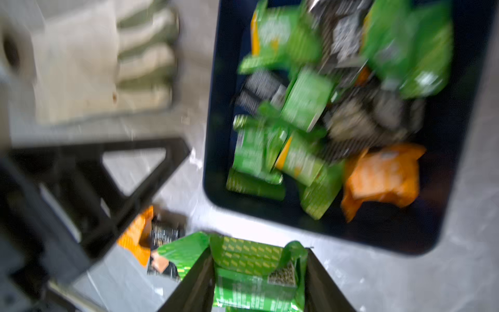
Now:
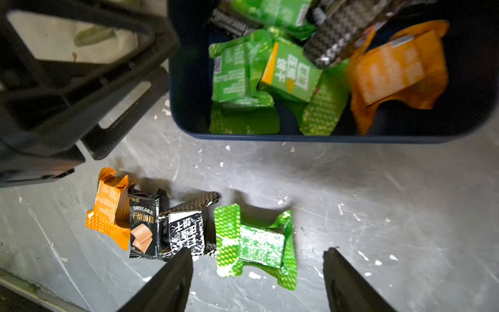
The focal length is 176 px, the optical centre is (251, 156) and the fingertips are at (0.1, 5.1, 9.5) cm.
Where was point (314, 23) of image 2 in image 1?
[323, 124]
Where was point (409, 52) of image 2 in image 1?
[392, 165]
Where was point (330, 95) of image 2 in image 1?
[327, 183]
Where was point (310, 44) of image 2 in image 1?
[317, 146]
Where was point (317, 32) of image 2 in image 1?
[324, 138]
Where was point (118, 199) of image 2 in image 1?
[143, 226]
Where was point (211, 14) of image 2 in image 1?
[238, 99]
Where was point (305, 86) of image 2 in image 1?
[308, 175]
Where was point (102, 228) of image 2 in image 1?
[126, 245]
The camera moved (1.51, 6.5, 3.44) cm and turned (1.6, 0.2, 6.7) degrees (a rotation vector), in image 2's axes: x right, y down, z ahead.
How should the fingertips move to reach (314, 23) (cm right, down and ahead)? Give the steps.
Same point in image 1: (323, 124)
Lens distortion: small
Corrected for the turn = (323, 124) rotated by (-1.6, -0.2, -6.7) degrees = (318, 121)
Disparity in y = 121 - 23 = 98 px
Pixels from centre = 121 - 156 = -35 px
Depth = (focal length * move down - pixels from centre * move ahead) / disparity = (176 * 6.5 - (-35) * 3.44) / 98 = (1144 - (-120.4)) / 98 = 1264.4 / 98 = 12.9 cm
Right of the camera: about 4.6 cm
Down from the camera: about -9.2 cm
From the fingertips = (right, down, depth) - fingertips = (4.6, -9.2, 12.9) - (0.1, 5.1, 9.5) = (4.5, -14.3, 3.4) cm
Is that point where the fingertips would close? no
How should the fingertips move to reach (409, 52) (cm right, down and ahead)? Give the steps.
Same point in image 1: (392, 165)
Lens distortion: small, but non-square pixels can throw off triangulation
Depth by eye: about 11.7 cm
Right of the camera: about 10.5 cm
Down from the camera: about -6.5 cm
From the fingertips = (right, down, depth) - fingertips = (10.5, -6.5, 11.7) - (0.1, 5.1, 9.5) = (10.4, -11.6, 2.2) cm
Is that point where the fingertips would close? no
